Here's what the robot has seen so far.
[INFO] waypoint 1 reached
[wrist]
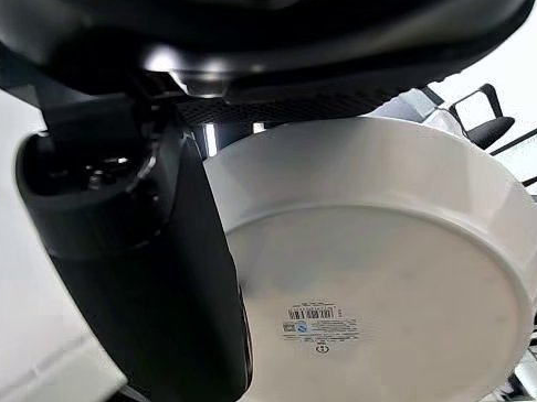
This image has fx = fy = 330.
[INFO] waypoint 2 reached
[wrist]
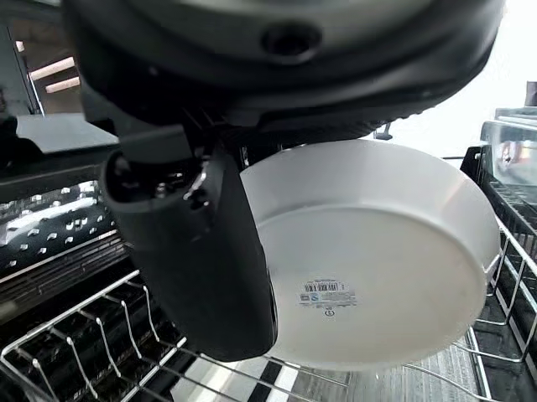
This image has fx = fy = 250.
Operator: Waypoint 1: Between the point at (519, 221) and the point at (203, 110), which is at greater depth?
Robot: the point at (519, 221)
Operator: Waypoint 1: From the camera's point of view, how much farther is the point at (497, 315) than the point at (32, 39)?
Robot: 0.088 m
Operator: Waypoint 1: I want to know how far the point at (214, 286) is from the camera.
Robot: 0.071 m
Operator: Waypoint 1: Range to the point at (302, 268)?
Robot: 0.122 m
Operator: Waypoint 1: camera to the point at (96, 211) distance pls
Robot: 0.049 m
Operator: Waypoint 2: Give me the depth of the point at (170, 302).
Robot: 0.066 m
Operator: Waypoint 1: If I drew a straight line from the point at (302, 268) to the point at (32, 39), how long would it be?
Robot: 0.101 m
